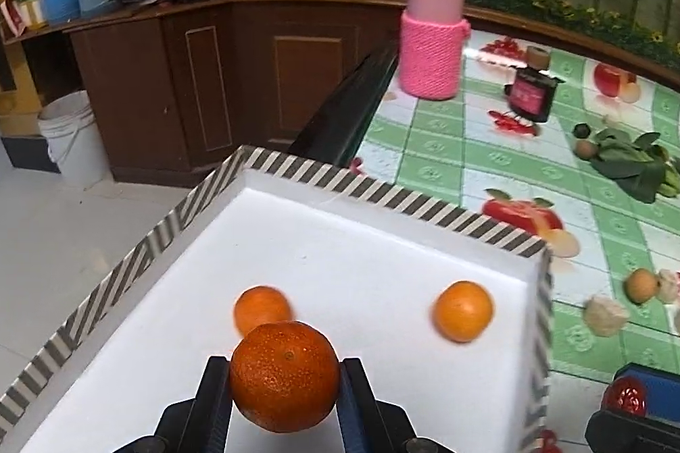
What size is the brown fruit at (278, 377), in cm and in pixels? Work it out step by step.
Real span ≈ 3.0 cm
Edge pixels: (230, 382), (339, 371)
Apparent span = √((339 − 230)² + (382 − 371)²) = 110 px
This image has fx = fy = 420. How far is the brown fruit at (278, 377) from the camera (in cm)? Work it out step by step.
Distance = focal length × real span ÷ apparent span = 420 × 3.0 ÷ 110 = 11.5 cm
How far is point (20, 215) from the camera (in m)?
1.619
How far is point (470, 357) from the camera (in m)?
0.213
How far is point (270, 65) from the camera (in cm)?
131.7
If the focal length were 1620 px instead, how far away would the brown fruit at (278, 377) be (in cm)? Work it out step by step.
Distance = focal length × real span ÷ apparent span = 1620 × 3.0 ÷ 110 = 44.2 cm
